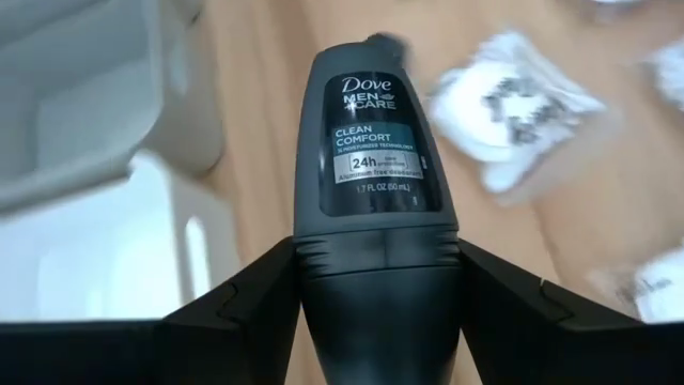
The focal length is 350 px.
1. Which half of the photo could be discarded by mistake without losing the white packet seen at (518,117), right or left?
Left
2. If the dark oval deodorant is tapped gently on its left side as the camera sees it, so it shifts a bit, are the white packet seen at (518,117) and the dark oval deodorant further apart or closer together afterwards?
Closer together
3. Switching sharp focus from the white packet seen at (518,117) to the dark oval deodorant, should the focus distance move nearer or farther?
Nearer
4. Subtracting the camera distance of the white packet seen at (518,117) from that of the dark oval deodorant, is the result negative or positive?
Negative
